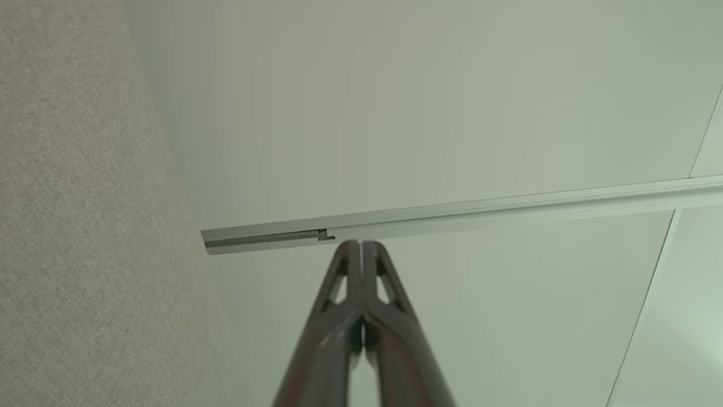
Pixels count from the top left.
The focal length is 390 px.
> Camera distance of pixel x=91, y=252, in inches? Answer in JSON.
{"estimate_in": 9.4}
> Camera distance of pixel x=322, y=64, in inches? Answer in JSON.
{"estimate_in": 25.1}
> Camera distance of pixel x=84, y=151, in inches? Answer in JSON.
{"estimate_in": 9.8}
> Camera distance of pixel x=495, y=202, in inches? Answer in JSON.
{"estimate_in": 30.5}
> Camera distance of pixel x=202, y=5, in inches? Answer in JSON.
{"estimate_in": 22.9}
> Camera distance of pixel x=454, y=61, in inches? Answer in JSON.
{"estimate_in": 25.5}
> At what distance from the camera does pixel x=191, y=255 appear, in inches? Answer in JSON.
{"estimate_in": 16.0}
